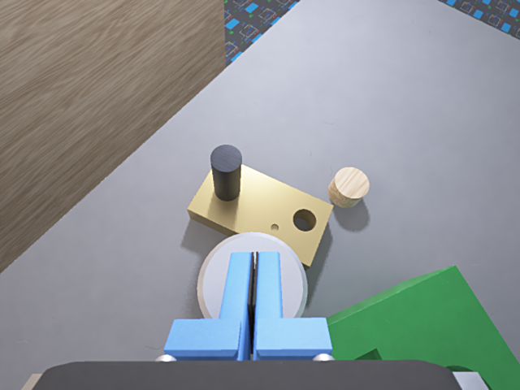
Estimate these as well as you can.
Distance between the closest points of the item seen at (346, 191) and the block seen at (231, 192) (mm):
18 millimetres
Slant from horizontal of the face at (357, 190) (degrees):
0°
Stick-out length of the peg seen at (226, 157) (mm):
63 millimetres
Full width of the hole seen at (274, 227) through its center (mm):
8 millimetres
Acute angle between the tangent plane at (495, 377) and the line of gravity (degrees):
90°
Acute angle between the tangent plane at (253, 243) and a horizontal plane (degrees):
0°
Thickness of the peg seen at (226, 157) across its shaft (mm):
27 millimetres
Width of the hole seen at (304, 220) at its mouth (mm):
24 millimetres
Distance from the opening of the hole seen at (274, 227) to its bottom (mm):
4 millimetres
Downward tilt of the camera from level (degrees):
65°
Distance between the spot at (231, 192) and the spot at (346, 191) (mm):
125 millimetres
